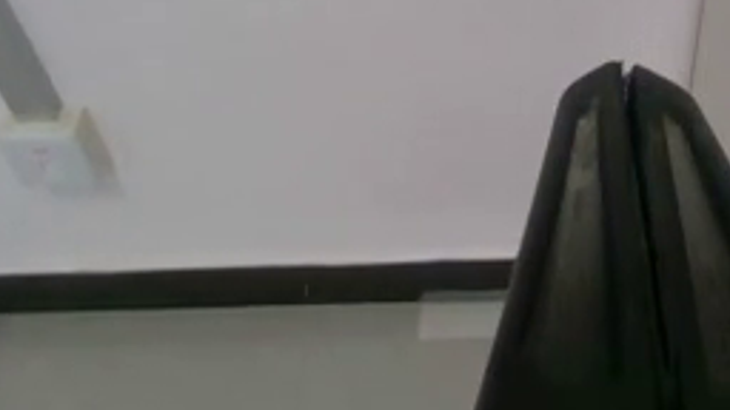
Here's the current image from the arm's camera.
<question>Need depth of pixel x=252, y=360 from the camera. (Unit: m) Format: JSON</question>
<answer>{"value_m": 1.019}</answer>
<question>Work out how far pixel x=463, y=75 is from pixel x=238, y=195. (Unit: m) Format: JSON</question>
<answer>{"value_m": 0.264}</answer>
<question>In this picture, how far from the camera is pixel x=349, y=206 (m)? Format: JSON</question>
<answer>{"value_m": 0.921}</answer>
